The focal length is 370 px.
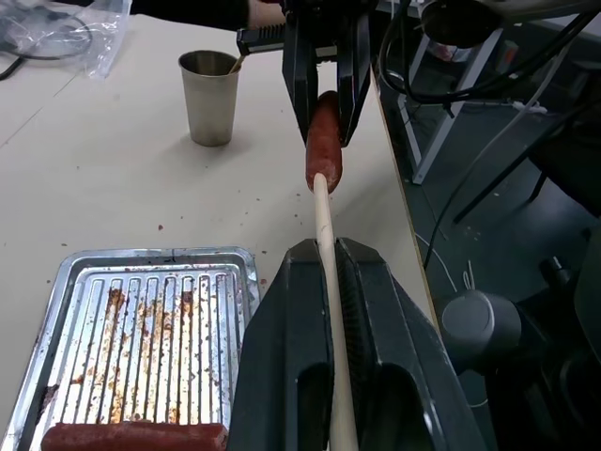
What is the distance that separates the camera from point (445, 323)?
0.46 m

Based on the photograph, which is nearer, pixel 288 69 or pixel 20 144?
pixel 288 69

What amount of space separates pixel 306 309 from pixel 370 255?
0.02 meters

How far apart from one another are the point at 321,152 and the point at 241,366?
0.11 metres

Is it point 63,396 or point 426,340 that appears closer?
point 426,340

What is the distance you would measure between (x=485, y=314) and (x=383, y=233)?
19.4 centimetres

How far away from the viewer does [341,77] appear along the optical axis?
0.18 metres

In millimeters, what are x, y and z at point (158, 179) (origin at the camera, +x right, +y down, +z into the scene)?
(-138, -46, 364)

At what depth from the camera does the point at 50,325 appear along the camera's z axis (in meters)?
0.24

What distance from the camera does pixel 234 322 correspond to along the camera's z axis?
263mm

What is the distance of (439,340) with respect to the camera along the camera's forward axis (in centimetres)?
6.4

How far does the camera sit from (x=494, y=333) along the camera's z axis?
1.390 ft

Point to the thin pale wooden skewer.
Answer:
[329, 282]

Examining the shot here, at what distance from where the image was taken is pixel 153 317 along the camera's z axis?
0.26m

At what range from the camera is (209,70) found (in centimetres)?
39.7

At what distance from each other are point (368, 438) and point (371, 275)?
0.03 m

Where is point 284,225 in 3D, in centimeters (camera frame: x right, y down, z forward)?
(-1.3, -0.1, 34.1)

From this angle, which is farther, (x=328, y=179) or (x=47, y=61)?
(x=47, y=61)
